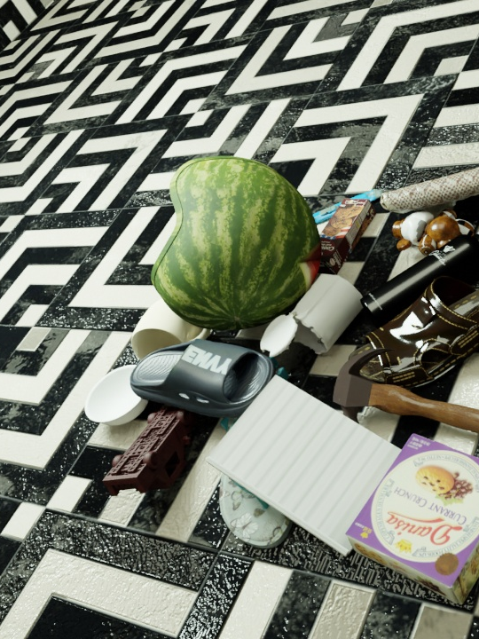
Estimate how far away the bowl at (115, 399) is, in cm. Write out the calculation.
Opposite edges: (85, 401), (147, 402)
Real size across the view ~ 9.5 cm
Apparent size = sqrt((147 - 85)**2 + (402 - 401)**2) = 62 px
Focal length ~ 810 px
Distance from the camera = focal length * real size / apparent size = 810 * 9.5 / 62 = 124.1 cm
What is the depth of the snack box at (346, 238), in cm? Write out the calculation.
Opposite edges: (367, 199), (321, 271)
Real size across the view ~ 13.7 cm
Apparent size = sqrt((367 - 321)**2 + (271 - 199)**2) = 85 px
Distance from the camera = focal length * real size / apparent size = 810 * 13.7 / 85 = 130.6 cm
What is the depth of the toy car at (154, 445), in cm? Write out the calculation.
Opposite edges: (182, 410), (112, 495)
Real size across the view ~ 15.2 cm
Apparent size = sqrt((182 - 112)**2 + (495 - 410)**2) = 110 px
Distance from the camera = focal length * real size / apparent size = 810 * 15.2 / 110 = 111.9 cm
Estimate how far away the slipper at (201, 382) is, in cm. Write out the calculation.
Opposite edges: (139, 361), (261, 392)
Real size across the view ~ 17.5 cm
Apparent size = sqrt((261 - 139)**2 + (392 - 361)**2) = 126 px
Distance from the camera = focal length * real size / apparent size = 810 * 17.5 / 126 = 112.5 cm
